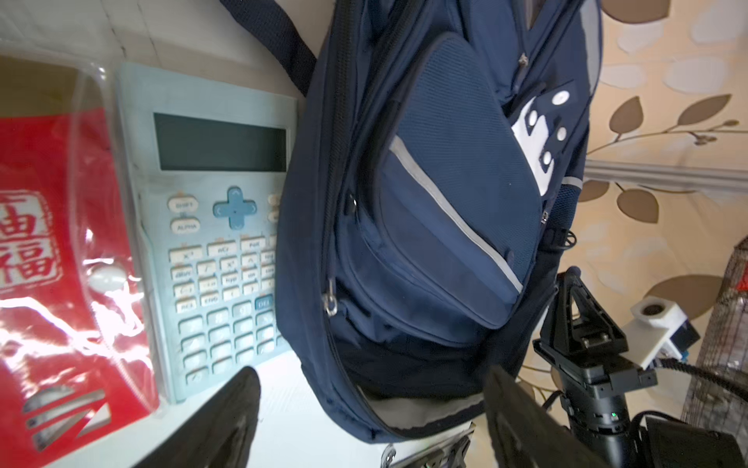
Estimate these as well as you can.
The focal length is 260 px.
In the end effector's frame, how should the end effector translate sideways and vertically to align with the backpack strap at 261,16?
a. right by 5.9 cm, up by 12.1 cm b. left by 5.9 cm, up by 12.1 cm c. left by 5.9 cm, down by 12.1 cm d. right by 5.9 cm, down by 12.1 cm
b. left by 5.9 cm, up by 12.1 cm
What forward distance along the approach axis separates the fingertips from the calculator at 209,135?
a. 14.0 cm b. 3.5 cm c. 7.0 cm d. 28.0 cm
c. 7.0 cm
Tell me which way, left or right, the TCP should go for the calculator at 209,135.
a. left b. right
a. left
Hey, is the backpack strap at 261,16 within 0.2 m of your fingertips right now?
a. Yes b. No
a. Yes
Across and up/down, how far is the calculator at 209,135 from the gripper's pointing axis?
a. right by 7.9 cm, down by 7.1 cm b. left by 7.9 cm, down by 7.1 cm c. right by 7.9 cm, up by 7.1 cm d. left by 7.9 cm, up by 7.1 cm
d. left by 7.9 cm, up by 7.1 cm
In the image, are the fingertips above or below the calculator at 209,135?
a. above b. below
b. below
